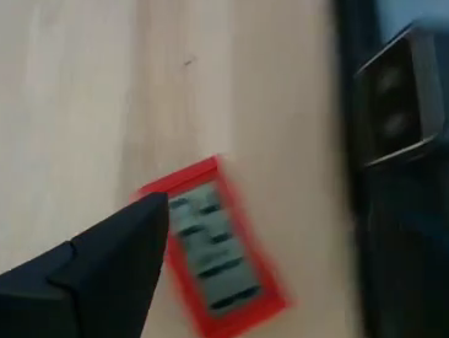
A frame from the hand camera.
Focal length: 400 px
narrower than 50 millimeters, the red clock at pixel (217, 261)?
A. No B. Yes
Answer: B
Need the red clock at pixel (217, 261)'s length.
A. 40 millimeters B. 61 millimeters
Answer: B
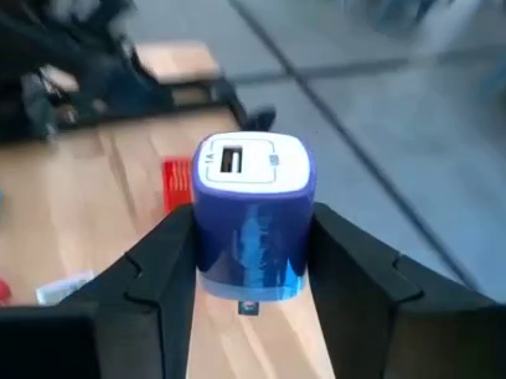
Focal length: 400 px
narrower than 13 millimeters, the lavender charger block at pixel (252, 176)?
A. Yes B. No
Answer: B
Need the lavender charger block at pixel (252, 176)'s length.
A. 28 millimeters B. 42 millimeters
Answer: B
